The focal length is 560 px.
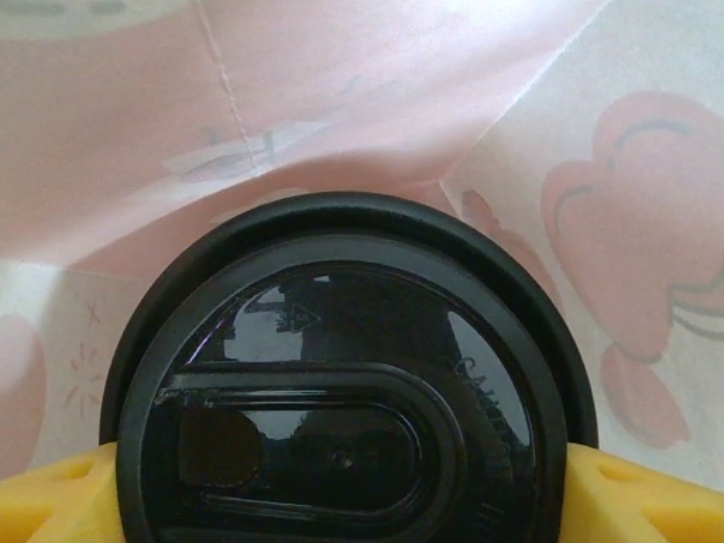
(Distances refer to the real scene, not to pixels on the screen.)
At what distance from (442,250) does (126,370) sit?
2.29 inches

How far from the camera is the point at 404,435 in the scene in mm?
87

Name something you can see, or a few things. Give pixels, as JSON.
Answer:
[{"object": "paper bag", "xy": [315, 71]}]

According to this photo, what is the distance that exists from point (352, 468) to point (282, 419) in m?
0.013

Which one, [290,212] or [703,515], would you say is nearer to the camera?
[703,515]

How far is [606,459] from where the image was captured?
87 mm

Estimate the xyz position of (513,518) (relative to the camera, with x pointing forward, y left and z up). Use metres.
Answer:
(0.087, -0.023, -0.038)

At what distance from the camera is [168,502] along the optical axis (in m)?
0.084

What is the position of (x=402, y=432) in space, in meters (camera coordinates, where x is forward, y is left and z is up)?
(0.087, -0.006, -0.025)

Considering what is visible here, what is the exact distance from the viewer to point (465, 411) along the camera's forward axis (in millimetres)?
88

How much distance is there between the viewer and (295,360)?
8.8 centimetres

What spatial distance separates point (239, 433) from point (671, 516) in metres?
0.060

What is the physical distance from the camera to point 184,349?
8.6 cm

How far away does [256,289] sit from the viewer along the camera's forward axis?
8.8cm

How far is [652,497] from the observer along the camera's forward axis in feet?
0.241

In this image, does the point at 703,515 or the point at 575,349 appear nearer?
the point at 703,515

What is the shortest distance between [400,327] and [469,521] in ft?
0.103
